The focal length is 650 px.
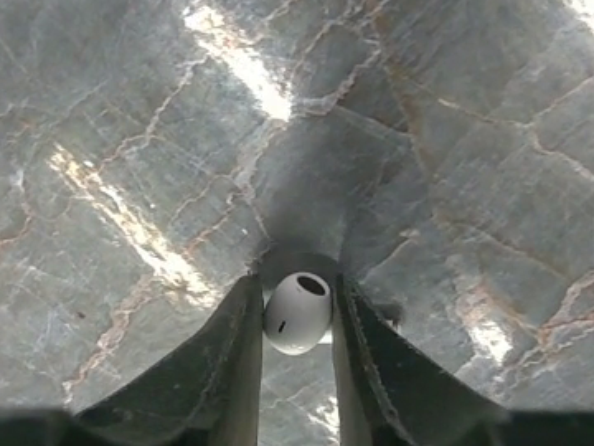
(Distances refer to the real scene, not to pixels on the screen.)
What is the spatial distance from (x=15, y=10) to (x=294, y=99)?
5.9 centimetres

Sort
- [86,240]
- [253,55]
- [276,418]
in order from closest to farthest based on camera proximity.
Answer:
[253,55], [86,240], [276,418]

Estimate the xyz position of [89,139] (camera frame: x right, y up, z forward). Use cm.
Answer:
(-4.5, 1.8, 14.2)

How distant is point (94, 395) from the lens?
0.626 feet

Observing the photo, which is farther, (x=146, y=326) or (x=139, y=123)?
(x=146, y=326)

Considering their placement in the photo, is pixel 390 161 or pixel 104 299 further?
pixel 104 299

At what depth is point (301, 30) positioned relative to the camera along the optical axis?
12.0 centimetres

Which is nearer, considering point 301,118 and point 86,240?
point 301,118

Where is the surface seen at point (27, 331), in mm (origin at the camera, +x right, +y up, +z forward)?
(-75, -30, 181)

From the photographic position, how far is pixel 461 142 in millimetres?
127

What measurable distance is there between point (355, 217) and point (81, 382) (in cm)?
10.1

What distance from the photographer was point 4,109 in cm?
14.1

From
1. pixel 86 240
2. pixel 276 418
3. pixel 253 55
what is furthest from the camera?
pixel 276 418

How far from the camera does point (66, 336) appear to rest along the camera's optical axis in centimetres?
17.9

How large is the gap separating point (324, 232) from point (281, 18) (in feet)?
0.157

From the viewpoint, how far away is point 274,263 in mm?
152

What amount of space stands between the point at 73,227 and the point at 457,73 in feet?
0.316

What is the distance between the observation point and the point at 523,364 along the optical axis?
15.6cm

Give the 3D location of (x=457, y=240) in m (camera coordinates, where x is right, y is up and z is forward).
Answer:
(0.035, -0.004, 0.139)

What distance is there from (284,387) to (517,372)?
0.196ft

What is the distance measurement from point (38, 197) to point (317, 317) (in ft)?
0.235

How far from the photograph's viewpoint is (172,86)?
0.131 metres

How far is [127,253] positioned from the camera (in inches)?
6.22
